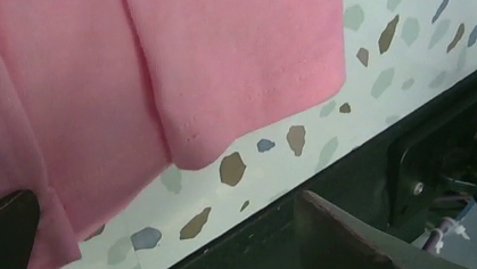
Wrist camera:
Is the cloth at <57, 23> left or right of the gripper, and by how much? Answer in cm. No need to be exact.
3 cm to the left.
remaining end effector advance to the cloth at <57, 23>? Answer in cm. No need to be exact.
3 cm.
